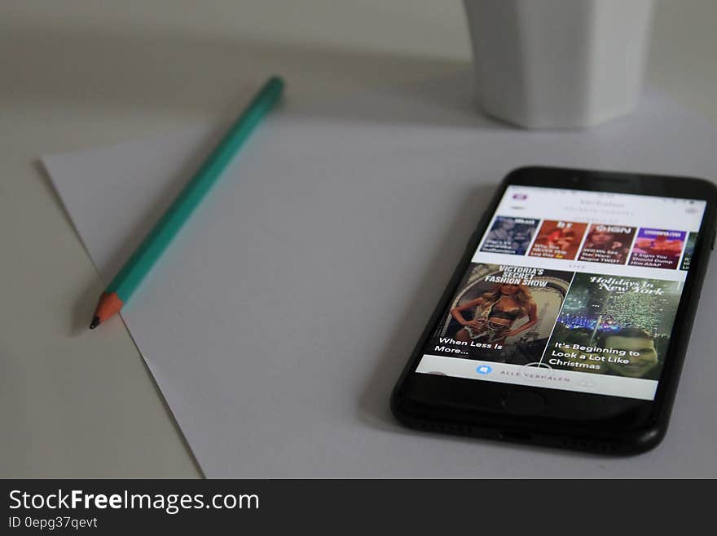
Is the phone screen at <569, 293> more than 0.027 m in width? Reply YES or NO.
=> YES.
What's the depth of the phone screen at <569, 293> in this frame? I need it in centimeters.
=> 38.8 cm.
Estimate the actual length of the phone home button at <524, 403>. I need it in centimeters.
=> 1.0 cm.
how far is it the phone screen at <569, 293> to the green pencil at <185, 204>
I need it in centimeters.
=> 12.8 cm.
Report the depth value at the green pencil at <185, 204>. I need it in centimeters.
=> 45.3 cm.
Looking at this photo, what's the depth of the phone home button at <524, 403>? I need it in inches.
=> 14.1 in.
